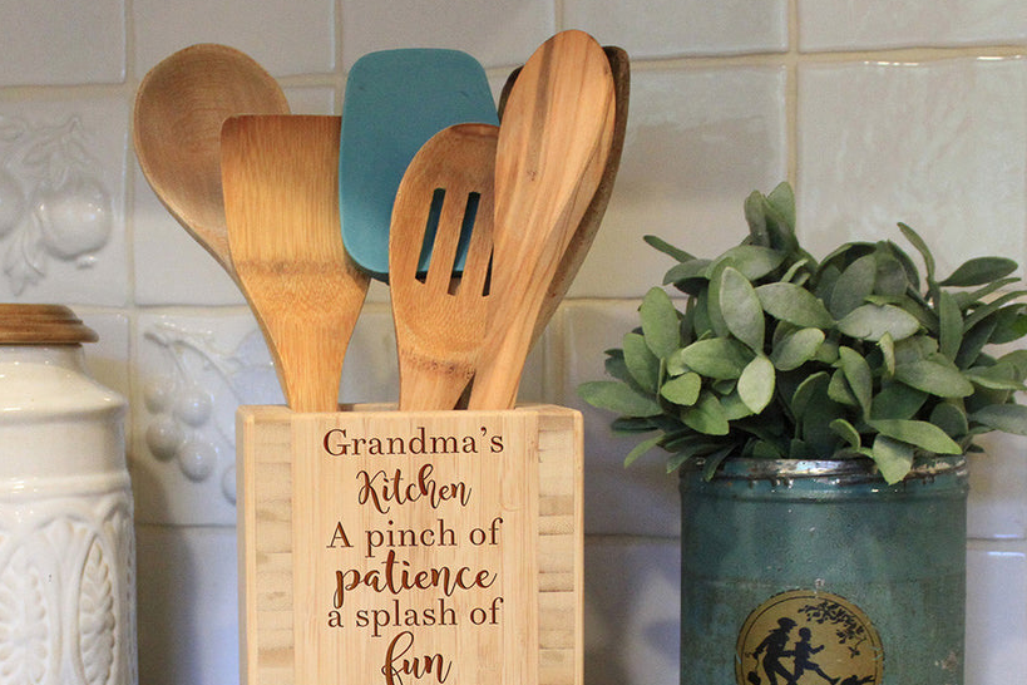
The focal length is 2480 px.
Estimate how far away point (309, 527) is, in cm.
90.9
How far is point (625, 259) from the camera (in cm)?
110.5
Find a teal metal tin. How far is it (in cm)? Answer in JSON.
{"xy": [824, 659], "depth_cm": 95.5}
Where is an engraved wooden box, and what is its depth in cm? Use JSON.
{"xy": [410, 650], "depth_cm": 91.5}
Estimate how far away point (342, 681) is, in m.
0.915
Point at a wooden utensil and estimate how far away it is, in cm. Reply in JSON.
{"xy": [542, 196], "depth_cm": 91.0}
